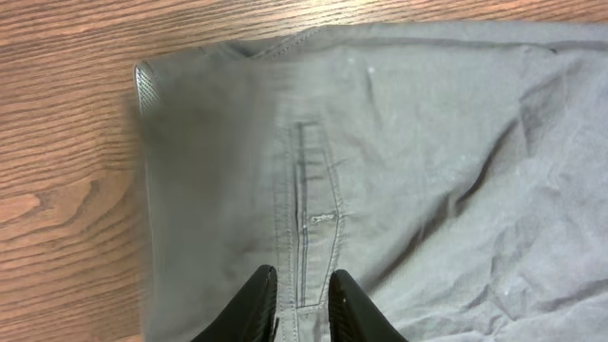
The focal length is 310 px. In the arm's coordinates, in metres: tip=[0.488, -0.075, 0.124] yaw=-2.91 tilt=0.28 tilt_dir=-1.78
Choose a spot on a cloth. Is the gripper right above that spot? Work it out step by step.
Cloth: pixel (428, 142)
Where the gripper would land: (281, 182)
Offset right in the image ≈ 0.105 m
Offset up in the image ≈ 0.030 m
Image right, in the arm's axes = (cos(yaw), sin(yaw)) = (cos(-2.91), sin(-2.91)) = (-0.973, -0.230)
Image up, in the arm's axes = (-sin(yaw), cos(yaw)) = (0.230, -0.973)
Move = offset right × image right + offset up × image up = 0.105 × (-0.973, -0.230) + 0.030 × (0.230, -0.973) = (-0.095, -0.053) m
New position = tip + move = (0.488, -0.075) + (-0.095, -0.053) = (0.393, -0.128) m
Distance to move = √((-0.095)² + (-0.053)²) = 0.109 m
Lined up (within 0.02 m)? 0.109 ≥ 0.02, so no
